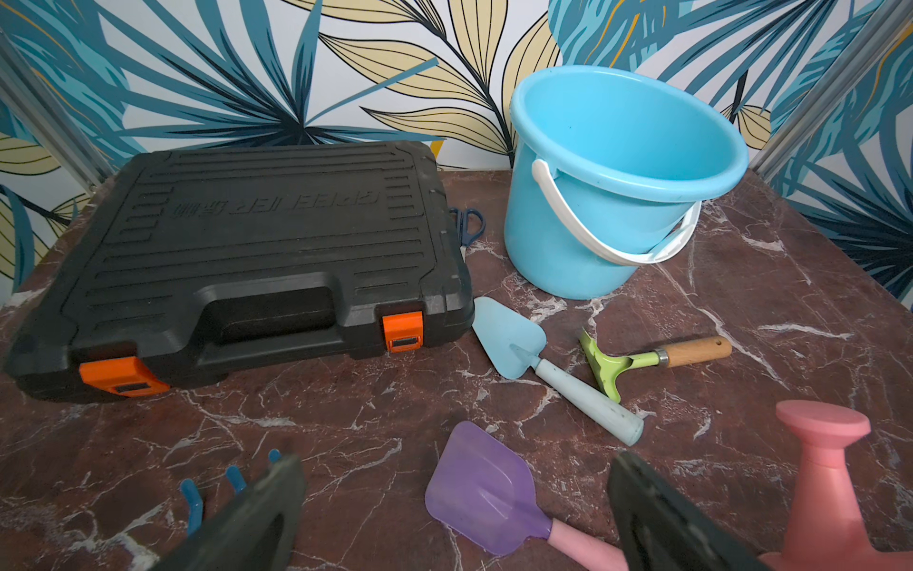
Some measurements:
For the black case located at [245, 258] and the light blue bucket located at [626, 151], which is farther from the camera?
light blue bucket
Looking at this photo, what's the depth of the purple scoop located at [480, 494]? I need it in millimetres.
267
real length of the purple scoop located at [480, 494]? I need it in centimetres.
10.1
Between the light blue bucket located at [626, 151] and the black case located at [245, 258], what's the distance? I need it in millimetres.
443
